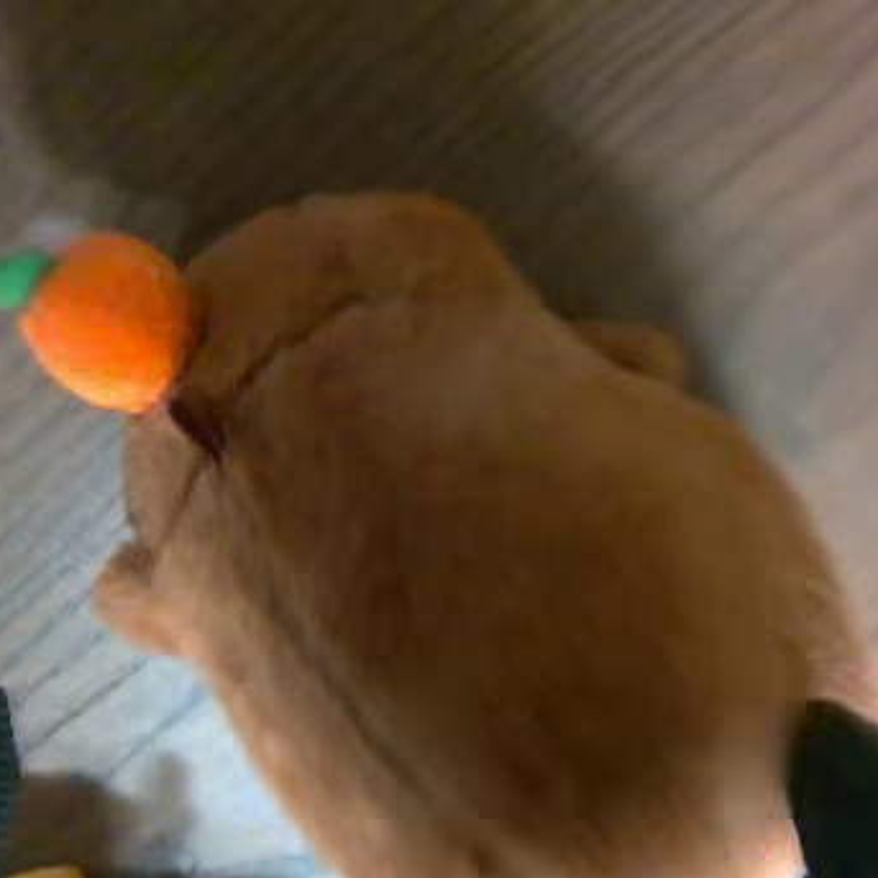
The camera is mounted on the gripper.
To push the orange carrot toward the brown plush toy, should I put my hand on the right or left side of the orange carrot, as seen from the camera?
left

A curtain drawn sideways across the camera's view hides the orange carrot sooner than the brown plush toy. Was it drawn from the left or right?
left

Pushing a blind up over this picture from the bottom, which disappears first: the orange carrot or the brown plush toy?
the brown plush toy

